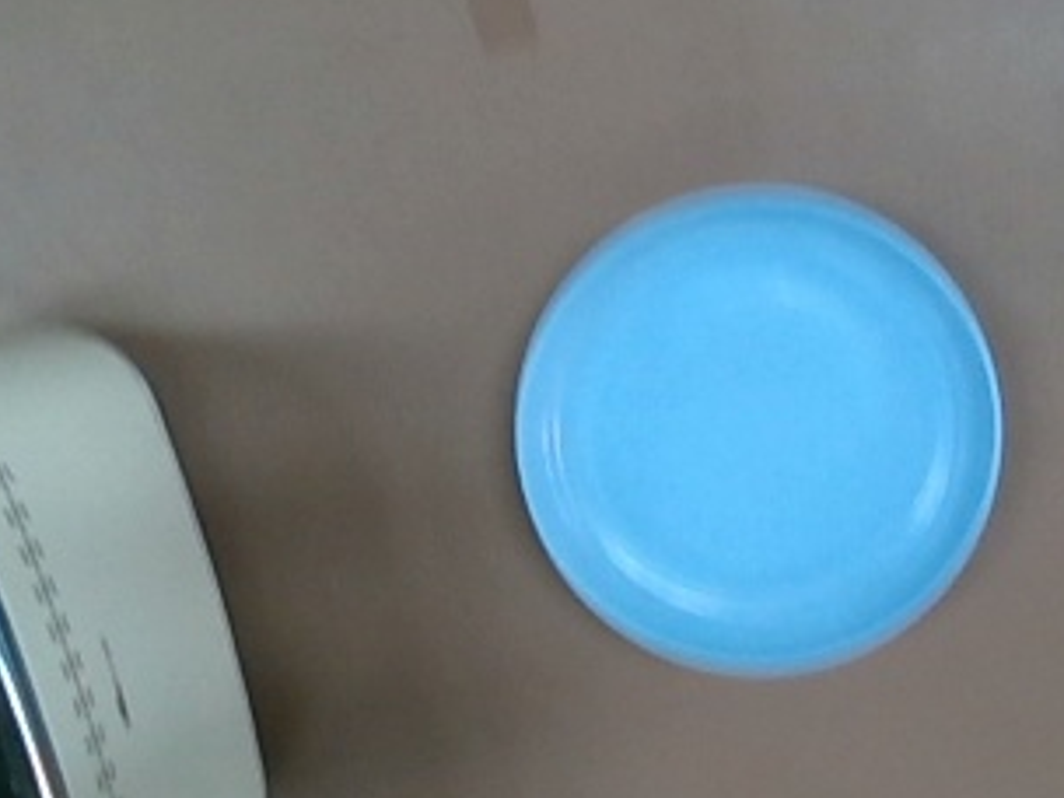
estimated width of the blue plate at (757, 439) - 19.8 cm
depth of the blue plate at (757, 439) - 57.2 cm
